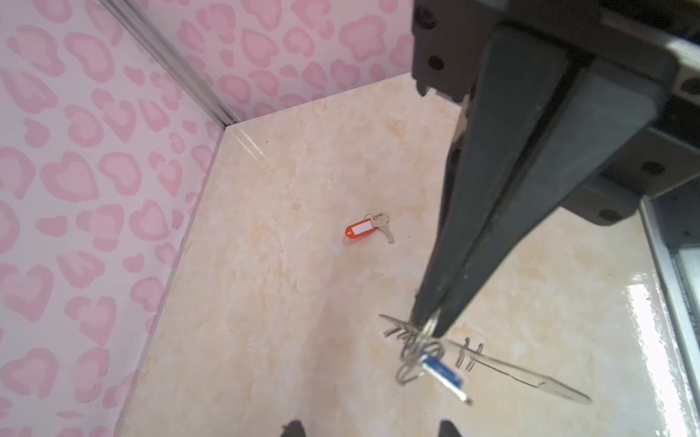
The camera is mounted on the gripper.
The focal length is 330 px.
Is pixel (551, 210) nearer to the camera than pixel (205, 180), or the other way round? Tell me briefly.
Looks like pixel (551, 210).

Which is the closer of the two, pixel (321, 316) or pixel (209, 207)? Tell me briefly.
Pixel (321, 316) sits closer.

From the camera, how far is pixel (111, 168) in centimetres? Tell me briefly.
Around 59.5 centimeters.

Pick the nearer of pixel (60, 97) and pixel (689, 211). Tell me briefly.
Pixel (689, 211), by the look of it.

